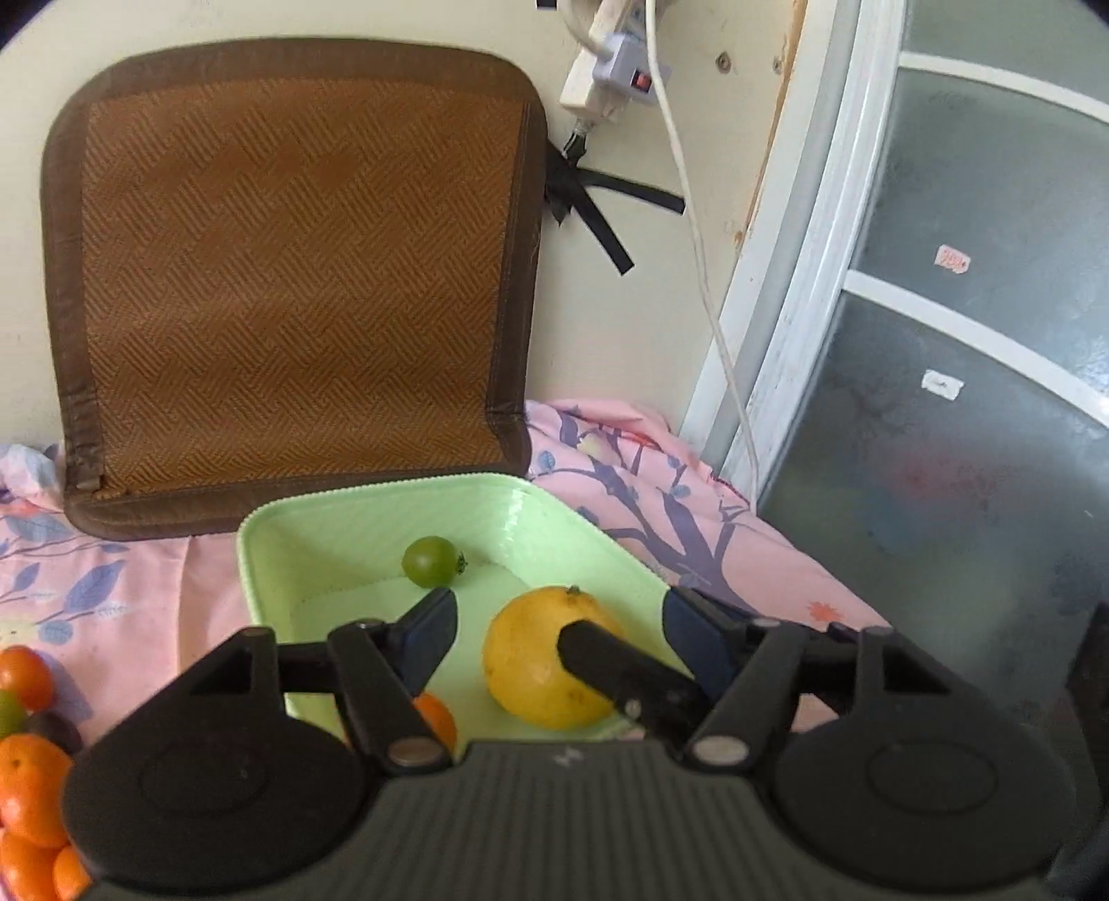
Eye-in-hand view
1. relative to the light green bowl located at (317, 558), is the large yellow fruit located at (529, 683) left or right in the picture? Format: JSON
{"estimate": "right"}
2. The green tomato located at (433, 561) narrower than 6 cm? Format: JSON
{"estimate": true}
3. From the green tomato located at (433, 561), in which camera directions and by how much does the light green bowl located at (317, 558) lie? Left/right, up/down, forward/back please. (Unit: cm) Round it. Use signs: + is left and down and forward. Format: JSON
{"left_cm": 6, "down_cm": 0, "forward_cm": -2}
